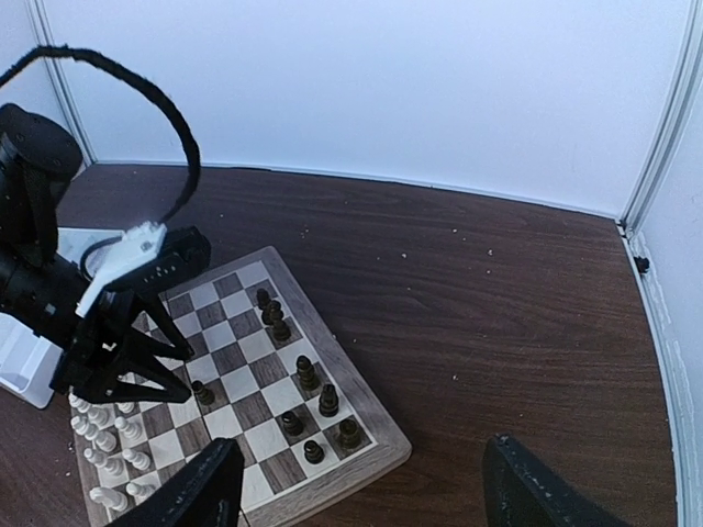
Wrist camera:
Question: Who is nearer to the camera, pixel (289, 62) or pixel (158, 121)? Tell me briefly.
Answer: Pixel (289, 62).

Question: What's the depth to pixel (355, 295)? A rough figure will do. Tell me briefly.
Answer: 418 mm from the camera.

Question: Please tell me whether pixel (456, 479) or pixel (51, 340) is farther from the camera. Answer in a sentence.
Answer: Pixel (456, 479) is the more distant one.

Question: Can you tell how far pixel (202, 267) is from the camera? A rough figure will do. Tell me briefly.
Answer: Somewhere near 211 mm.

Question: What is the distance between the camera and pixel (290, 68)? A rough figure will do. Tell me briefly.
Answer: 520 mm, roughly.

